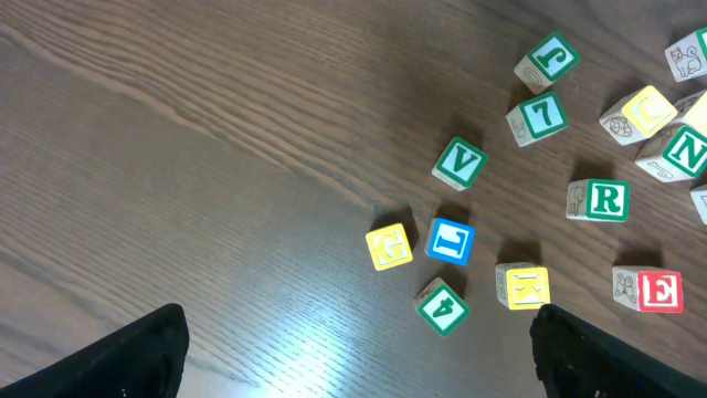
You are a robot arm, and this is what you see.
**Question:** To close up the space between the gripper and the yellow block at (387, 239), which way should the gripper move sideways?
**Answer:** Right

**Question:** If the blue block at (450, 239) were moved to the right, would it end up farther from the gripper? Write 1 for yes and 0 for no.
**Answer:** 1

